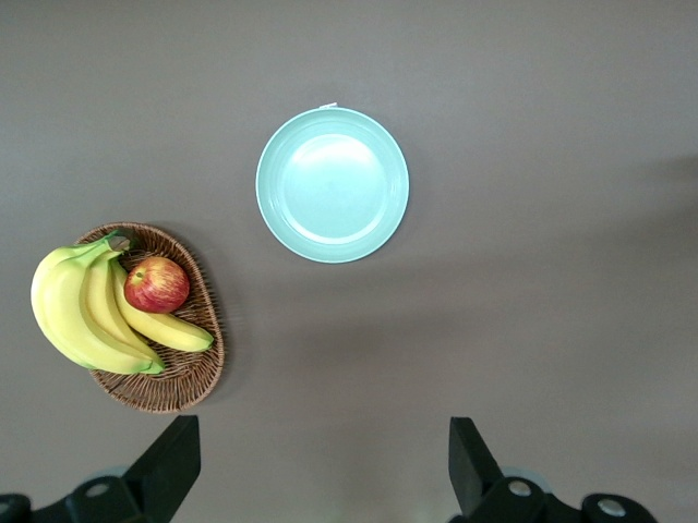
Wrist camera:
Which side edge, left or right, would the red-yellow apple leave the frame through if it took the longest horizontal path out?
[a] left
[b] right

b

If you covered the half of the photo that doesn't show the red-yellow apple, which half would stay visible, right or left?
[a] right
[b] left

b

